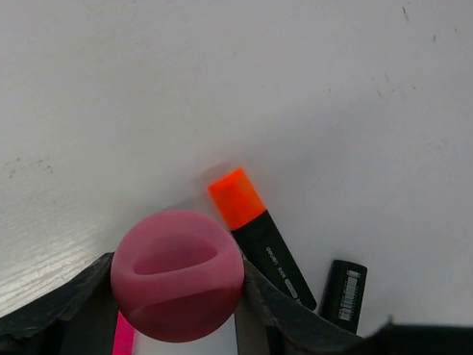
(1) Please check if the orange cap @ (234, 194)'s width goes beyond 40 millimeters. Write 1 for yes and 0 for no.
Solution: 0
